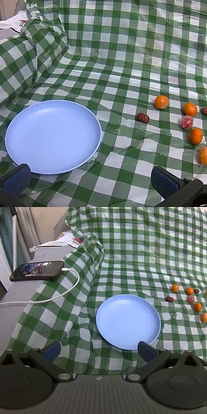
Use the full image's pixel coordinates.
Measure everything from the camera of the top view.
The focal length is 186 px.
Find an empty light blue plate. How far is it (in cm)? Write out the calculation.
Position in the image: (53, 137)
Opposite edges: (5, 143), (102, 131)
Span in the image = √((102 - 5)² + (143 - 131)²) = 98 px
Real span ≈ 19.9 cm
Distance = focal length · real span / span in the image = 186 · 19.9 / 98 = 37.8 cm
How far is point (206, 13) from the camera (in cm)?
45.4
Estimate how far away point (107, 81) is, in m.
0.54
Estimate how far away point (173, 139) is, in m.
0.39
